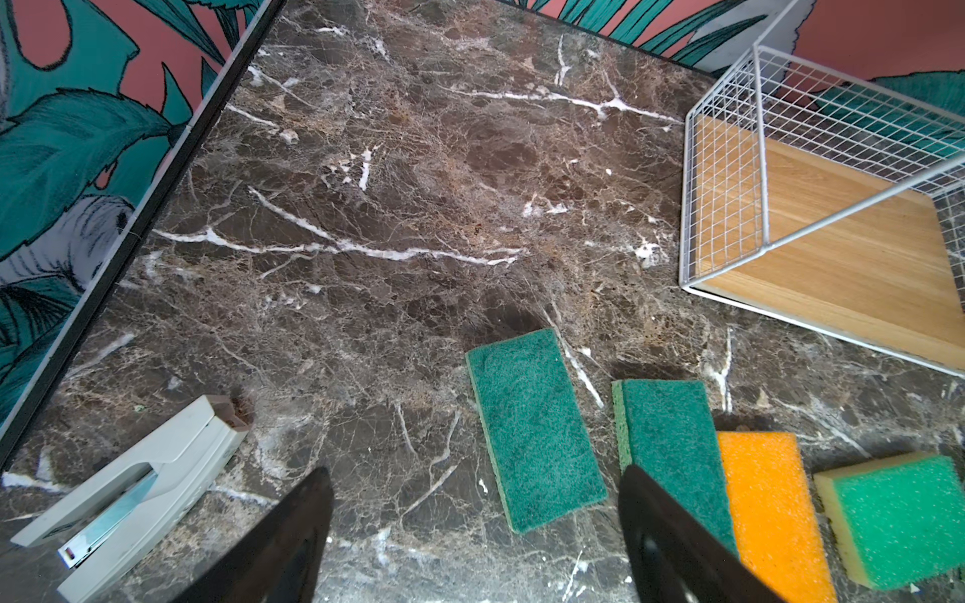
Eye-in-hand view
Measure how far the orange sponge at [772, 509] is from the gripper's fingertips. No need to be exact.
Around 285 mm
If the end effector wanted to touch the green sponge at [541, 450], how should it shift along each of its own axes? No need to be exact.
Right 50 mm, down 111 mm, forward 103 mm
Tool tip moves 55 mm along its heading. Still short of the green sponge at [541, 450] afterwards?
Yes
